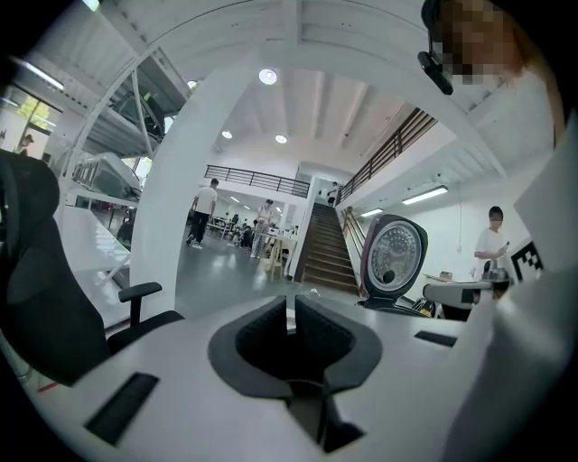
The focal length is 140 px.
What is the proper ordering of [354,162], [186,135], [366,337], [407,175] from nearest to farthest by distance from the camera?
[366,337] → [186,135] → [407,175] → [354,162]

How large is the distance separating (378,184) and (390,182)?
1.278ft

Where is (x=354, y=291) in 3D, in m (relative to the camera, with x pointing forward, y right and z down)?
(2.454, 1.318, 1.252)

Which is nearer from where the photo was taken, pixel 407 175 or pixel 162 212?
pixel 162 212

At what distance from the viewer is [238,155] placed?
5.811 m

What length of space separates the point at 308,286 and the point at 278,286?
0.594 metres

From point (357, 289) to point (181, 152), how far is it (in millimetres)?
3229

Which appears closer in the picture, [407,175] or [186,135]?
[186,135]

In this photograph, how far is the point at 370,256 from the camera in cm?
36.4

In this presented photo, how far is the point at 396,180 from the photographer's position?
2209 mm

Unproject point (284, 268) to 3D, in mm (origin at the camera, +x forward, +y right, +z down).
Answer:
(2732, -103, 792)

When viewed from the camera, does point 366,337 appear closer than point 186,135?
Yes

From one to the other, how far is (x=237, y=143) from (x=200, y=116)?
6468mm

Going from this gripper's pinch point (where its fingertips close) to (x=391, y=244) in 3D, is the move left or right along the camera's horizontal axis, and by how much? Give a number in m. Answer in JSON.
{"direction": "right", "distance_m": 0.316}

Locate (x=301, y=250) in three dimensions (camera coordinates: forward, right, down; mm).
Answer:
(2469, 223, 375)

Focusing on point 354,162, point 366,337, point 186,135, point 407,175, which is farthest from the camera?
point 354,162

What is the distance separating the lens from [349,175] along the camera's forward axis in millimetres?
5752

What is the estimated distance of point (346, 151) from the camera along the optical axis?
559.4 cm

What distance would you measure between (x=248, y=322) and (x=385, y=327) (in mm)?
71

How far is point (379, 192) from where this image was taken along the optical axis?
9.646 feet

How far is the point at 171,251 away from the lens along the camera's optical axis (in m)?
0.694

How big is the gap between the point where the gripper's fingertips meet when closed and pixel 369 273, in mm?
361

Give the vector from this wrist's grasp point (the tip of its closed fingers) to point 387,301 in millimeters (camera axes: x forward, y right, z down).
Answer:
(255, 322, 187)

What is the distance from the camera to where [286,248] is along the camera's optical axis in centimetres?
264.7

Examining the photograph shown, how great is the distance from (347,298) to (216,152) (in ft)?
25.358

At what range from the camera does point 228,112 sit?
0.787m

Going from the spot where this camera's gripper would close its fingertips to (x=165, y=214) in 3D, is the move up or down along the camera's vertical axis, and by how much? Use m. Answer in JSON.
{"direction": "up", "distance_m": 0.144}
